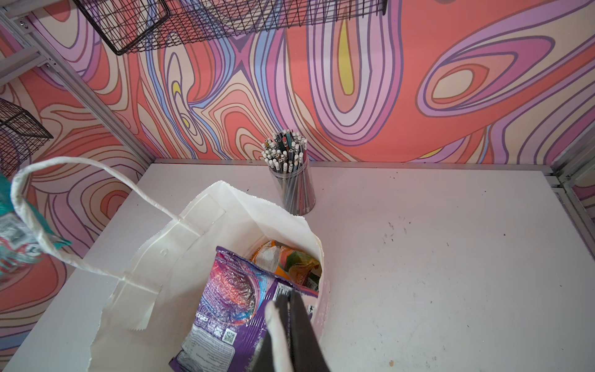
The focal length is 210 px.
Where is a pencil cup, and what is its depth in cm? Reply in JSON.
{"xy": [296, 190], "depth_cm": 45.4}
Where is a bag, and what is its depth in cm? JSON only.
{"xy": [228, 219], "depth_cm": 29.7}
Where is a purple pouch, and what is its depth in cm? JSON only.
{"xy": [222, 344], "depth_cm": 21.6}
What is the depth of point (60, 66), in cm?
56.2
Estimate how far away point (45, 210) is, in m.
0.562
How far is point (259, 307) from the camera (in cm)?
22.2
